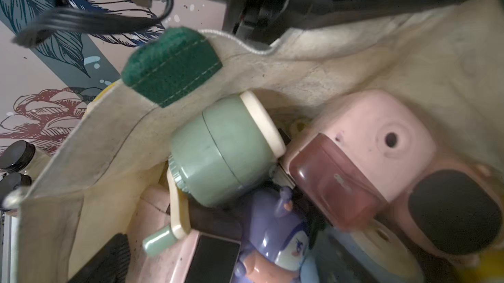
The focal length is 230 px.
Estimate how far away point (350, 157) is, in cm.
14.1
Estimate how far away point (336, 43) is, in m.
0.099
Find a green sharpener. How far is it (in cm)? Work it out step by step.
Pixel: (223, 155)
Edge pixels: (172, 135), (222, 204)
Apparent size = sqrt((222 - 172)^2 + (204 - 135)^2) = 85 px
Actual size: about 5.4 cm
Depth = focal length * actual size / apparent size = 230 * 5.4 / 85 = 14.6 cm
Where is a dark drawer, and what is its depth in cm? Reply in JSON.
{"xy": [208, 279], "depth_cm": 14.9}
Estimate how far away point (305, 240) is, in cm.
17.7
